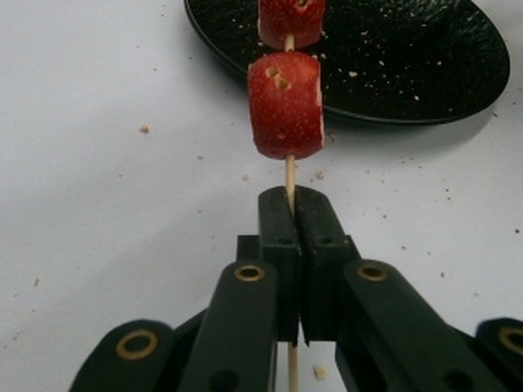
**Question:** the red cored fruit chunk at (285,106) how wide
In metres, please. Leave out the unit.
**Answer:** 0.018

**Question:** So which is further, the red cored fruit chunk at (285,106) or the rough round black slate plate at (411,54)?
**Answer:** rough round black slate plate

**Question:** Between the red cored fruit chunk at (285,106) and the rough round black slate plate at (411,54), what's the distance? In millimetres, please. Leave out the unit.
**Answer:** 184

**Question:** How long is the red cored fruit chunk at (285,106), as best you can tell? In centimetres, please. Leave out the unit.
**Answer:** 2.5

